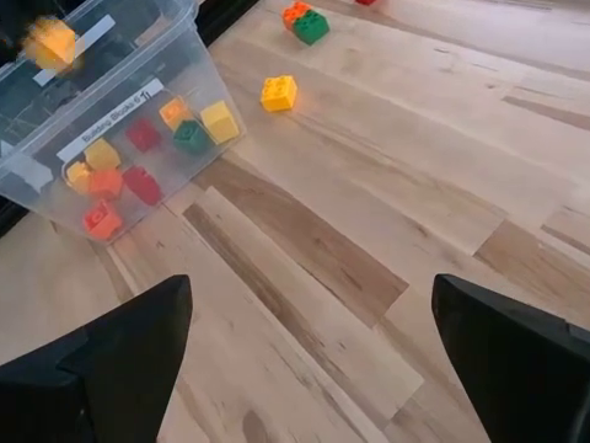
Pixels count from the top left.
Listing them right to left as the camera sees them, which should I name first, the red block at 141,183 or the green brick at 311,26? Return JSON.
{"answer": "the green brick"}
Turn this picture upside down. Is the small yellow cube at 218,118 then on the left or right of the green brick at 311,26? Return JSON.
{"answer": "right"}
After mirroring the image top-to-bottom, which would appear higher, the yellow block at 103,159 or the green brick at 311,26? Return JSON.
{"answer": "the yellow block"}
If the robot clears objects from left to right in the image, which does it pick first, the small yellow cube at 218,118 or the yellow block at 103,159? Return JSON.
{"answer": "the yellow block"}
